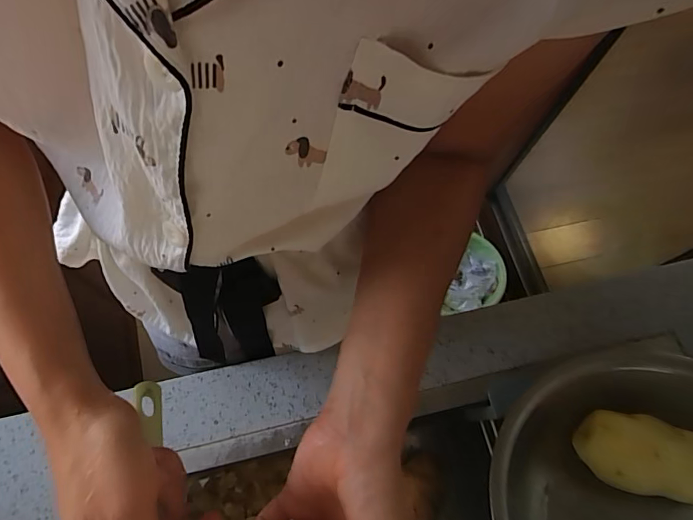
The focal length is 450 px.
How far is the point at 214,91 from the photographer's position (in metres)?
0.180

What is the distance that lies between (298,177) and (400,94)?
6.5 cm

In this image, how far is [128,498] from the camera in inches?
8.08

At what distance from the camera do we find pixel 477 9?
0.606 feet

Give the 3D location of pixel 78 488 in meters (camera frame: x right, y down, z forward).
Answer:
(-0.137, 0.117, 0.209)

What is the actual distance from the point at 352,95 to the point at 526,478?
463 mm

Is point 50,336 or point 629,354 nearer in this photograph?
point 50,336

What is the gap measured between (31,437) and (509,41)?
0.539 meters

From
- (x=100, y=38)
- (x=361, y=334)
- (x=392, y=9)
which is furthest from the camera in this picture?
(x=361, y=334)

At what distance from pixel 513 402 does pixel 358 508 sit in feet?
0.890

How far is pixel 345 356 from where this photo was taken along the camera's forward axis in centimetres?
30.3

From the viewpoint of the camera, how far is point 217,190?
0.740 feet

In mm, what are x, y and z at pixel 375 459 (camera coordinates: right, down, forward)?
(16, 119, 259)

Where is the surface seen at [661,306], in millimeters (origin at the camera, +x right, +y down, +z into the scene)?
(364, 57, 553)

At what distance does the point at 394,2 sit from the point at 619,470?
1.594ft

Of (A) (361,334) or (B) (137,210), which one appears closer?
(B) (137,210)

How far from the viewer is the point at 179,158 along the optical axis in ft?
0.629

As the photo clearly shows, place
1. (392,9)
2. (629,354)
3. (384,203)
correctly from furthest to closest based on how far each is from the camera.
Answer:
(629,354)
(384,203)
(392,9)

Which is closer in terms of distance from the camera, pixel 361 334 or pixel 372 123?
pixel 372 123

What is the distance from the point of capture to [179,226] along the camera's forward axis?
23.3 centimetres

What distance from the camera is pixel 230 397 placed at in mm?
467

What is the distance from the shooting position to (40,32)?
0.183 metres

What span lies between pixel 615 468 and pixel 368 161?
427 mm
